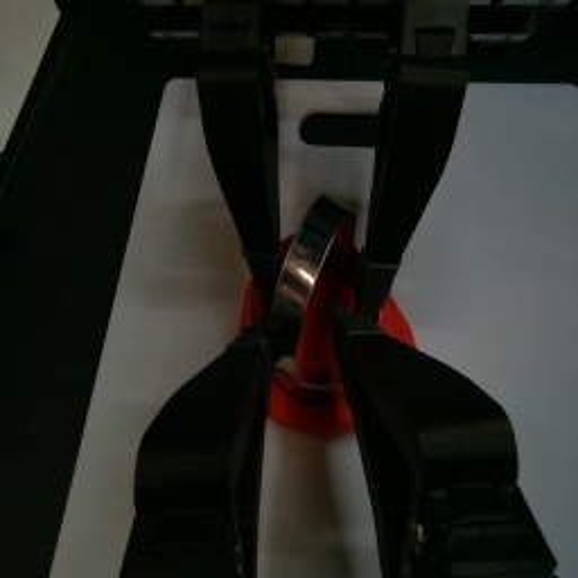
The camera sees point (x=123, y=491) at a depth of 17.3 centimetres.
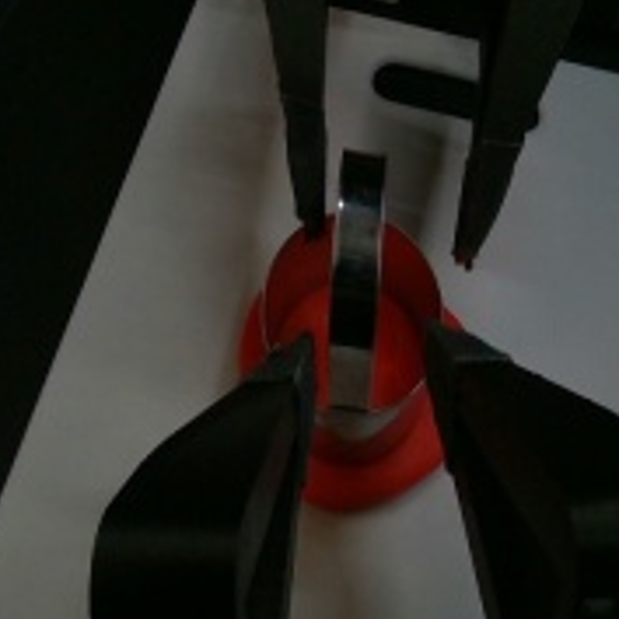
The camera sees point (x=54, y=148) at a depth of 27.4 centimetres.
